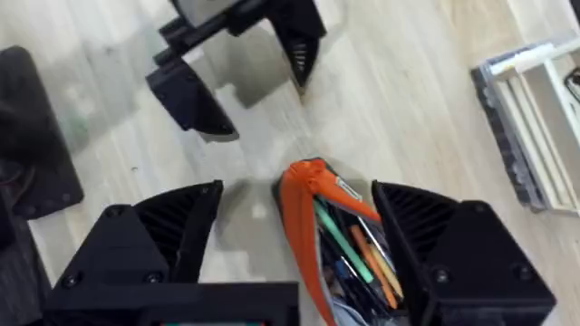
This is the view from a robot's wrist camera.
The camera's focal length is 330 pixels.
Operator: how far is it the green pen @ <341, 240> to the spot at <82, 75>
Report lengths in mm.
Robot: Around 374 millimeters.
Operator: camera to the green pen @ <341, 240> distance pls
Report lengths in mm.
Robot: Around 382 millimeters.
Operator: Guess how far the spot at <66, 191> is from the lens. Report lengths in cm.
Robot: Around 39.4 centimeters.
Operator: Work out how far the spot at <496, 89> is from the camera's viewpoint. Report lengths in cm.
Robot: Around 40.2 centimeters.
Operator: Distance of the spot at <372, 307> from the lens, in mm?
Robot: Around 388 millimeters.
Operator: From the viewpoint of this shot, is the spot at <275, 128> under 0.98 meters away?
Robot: Yes.
